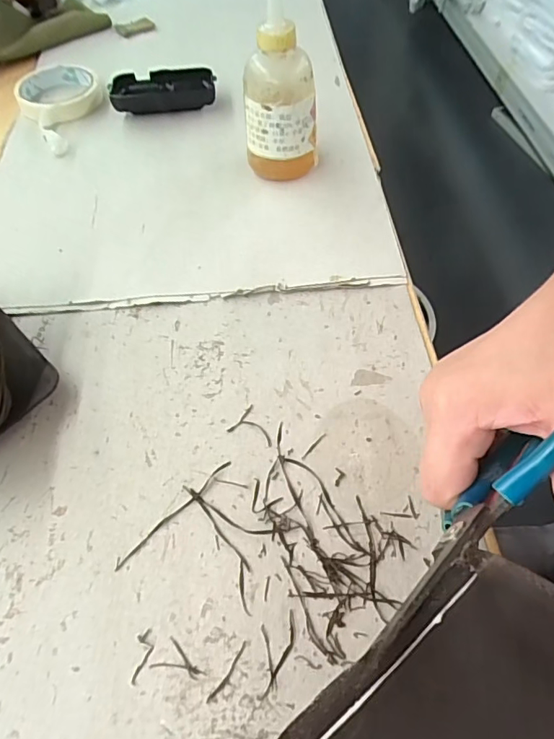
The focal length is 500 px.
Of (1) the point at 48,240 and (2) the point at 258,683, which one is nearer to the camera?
(2) the point at 258,683

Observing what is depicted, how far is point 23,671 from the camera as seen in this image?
0.251m

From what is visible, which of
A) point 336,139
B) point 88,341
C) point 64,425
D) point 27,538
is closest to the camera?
point 27,538

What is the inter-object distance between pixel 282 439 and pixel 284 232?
19.4 cm

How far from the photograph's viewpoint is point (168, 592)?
0.270 m

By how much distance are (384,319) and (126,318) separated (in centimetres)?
19.6

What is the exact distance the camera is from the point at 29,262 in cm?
41.1

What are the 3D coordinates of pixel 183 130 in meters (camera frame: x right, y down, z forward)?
(-0.095, -0.242, 0.505)

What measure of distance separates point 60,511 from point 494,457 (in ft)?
0.797

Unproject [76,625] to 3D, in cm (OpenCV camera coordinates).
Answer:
(-10.6, 13.5, 26.2)

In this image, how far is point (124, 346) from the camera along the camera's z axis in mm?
366

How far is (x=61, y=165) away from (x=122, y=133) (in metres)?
0.069

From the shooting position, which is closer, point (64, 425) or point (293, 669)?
point (293, 669)

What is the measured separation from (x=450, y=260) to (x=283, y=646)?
1.745m

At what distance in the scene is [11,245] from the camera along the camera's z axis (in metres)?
0.423

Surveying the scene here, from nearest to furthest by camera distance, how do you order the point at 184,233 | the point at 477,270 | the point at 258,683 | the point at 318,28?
1. the point at 258,683
2. the point at 184,233
3. the point at 318,28
4. the point at 477,270

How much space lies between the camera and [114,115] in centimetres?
52.7

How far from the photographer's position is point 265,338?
364 mm

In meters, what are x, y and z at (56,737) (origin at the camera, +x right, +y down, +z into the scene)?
(-0.104, 0.173, 0.234)

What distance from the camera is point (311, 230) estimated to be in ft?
1.389

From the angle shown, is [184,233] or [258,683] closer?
[258,683]

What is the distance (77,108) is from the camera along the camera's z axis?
0.526 meters

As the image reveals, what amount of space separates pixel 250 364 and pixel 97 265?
0.528 ft
